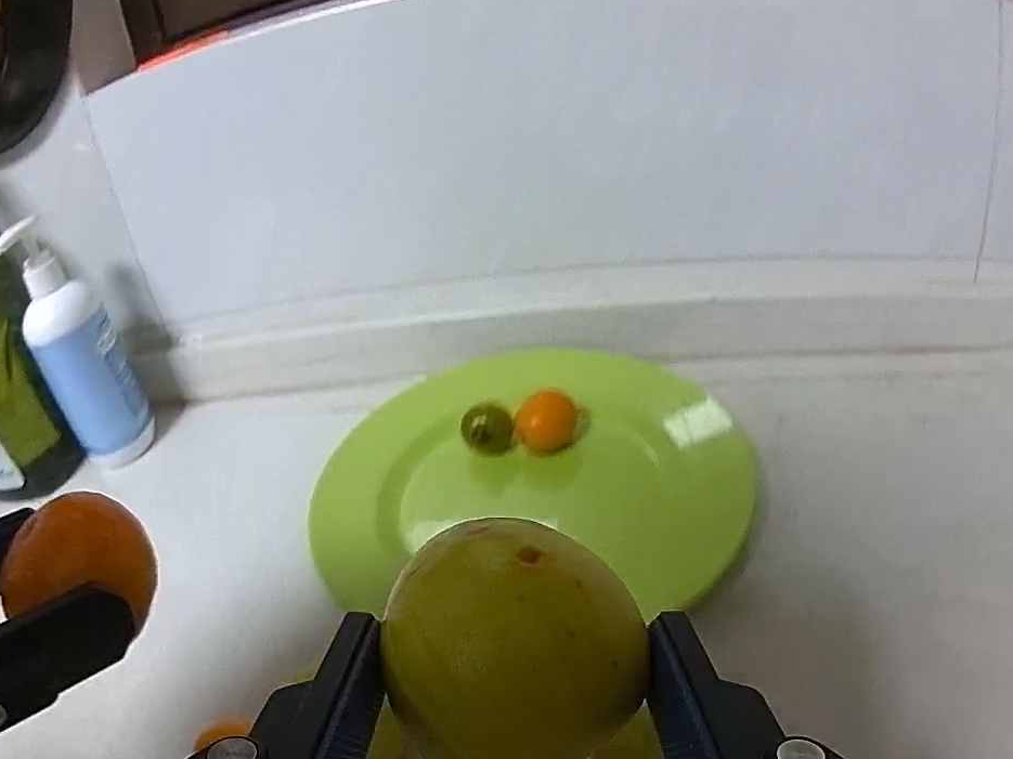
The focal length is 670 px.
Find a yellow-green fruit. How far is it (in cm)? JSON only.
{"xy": [514, 648], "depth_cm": 9.8}
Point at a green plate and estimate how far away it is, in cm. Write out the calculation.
Pixel: (652, 486)
Endpoints: (320, 478), (756, 485)
Span in pixels = √((756 - 320)² + (485 - 478)²) = 436 px
Actual span ≈ 22.3 cm
Distance = focal length · actual span / span in pixels = 670 · 22.3 / 436 = 34.3 cm
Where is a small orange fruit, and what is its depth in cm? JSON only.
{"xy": [74, 540], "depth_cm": 12.1}
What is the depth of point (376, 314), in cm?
43.7
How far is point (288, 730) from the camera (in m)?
0.084
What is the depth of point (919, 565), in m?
0.269
